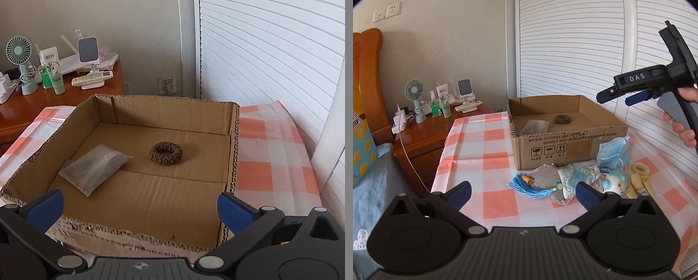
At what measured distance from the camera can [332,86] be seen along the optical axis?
323 millimetres

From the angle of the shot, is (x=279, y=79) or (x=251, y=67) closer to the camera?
(x=279, y=79)

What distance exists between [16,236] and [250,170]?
0.325 m

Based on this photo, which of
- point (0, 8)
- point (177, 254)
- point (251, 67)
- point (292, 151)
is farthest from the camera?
point (0, 8)

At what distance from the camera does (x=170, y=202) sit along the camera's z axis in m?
0.289

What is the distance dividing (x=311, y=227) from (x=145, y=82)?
1038 millimetres

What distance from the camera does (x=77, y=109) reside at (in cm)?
36.4

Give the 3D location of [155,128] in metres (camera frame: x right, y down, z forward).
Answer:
(-0.029, -0.021, 0.418)

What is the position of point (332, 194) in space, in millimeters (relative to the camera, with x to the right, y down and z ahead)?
(261, 87, 315)

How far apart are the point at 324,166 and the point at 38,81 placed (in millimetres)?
885

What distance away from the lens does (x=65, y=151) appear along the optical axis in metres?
0.343

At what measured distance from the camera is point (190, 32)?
0.928 metres

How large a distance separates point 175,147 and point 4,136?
53.3 cm

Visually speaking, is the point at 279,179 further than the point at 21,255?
Yes

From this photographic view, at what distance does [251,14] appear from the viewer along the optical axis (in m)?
0.510

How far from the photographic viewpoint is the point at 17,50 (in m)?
0.639

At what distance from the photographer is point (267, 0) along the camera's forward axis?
42.8cm

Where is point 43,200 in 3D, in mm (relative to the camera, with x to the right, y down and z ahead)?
(-62, 30, 102)

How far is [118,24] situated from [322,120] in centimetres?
80.8

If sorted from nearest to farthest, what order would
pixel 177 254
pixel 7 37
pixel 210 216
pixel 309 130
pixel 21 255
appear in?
pixel 21 255 < pixel 177 254 < pixel 210 216 < pixel 309 130 < pixel 7 37

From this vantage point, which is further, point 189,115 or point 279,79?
point 279,79

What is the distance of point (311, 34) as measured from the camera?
1.103 feet

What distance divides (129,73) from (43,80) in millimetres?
396
